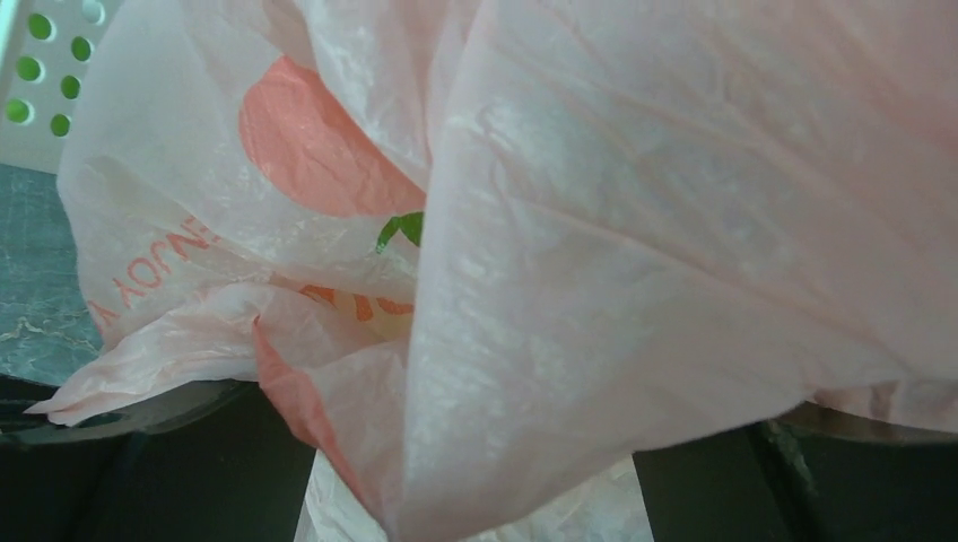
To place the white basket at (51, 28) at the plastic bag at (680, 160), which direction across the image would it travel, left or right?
Right.
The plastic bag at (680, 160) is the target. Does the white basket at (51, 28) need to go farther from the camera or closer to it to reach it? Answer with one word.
Closer.
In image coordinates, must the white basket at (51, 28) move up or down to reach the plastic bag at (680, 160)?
Down.
